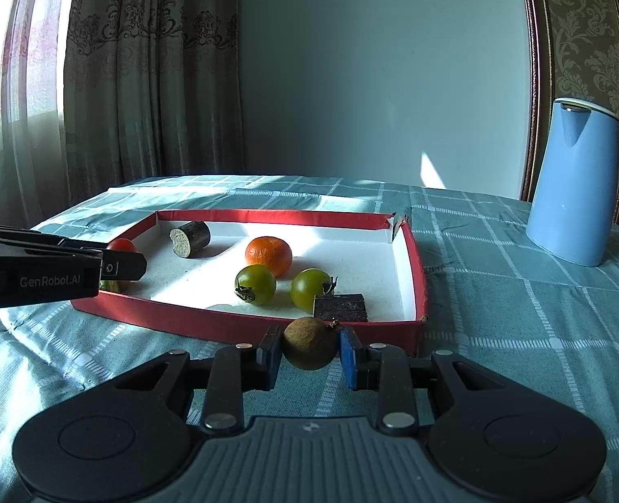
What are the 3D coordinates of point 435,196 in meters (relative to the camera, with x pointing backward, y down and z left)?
(-0.544, -0.106, -0.242)

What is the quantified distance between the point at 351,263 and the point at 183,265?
176 millimetres

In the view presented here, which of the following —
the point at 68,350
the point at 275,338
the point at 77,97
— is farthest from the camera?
the point at 77,97

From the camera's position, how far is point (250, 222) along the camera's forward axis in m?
0.362

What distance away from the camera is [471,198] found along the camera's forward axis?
1.799 feet

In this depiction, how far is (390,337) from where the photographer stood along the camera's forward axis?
0.178 m

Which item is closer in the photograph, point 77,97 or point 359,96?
point 77,97

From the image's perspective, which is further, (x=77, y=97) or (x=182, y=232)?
(x=77, y=97)

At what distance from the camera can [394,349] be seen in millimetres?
93

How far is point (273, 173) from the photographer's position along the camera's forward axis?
4.467 ft

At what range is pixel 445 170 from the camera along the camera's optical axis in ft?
3.209

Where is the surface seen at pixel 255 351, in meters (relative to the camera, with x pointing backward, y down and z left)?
(-0.099, 0.034, 0.019)

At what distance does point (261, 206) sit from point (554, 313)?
0.432 metres

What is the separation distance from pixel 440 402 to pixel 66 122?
109.7 cm

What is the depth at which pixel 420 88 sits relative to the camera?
35.84 inches

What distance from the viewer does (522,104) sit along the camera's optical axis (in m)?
0.727

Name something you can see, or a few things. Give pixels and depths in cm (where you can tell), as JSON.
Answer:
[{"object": "checked teal tablecloth", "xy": [516, 313], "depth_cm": 22.0}, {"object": "blue jug", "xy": [575, 183]}, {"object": "small brown round fruit", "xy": [310, 343], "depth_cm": 12.7}]

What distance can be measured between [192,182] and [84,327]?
51.9 cm
